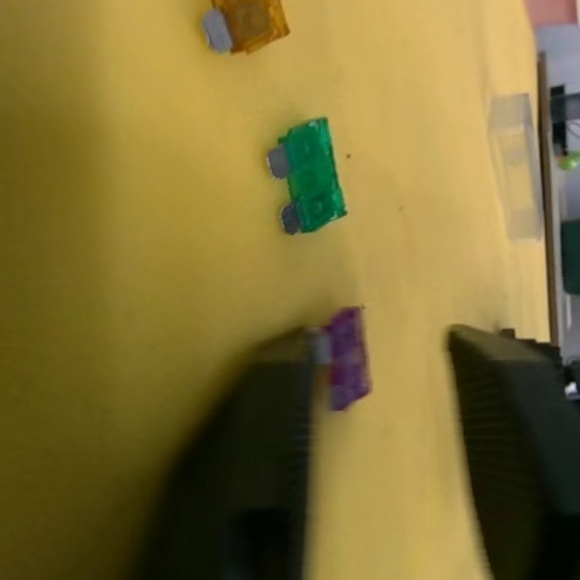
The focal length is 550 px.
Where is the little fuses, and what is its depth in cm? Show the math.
Pixel: (311, 175)
Endpoints: (294, 126), (317, 230)
Apparent span = √((317 - 294)² + (230 - 126)²) = 107 px
Physical span ≈ 1.9 cm
Distance = focal length · physical span / apparent span = 550 · 1.9 / 107 = 9.8 cm
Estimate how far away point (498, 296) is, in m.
0.298
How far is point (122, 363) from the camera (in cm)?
6.3
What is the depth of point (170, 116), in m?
0.071
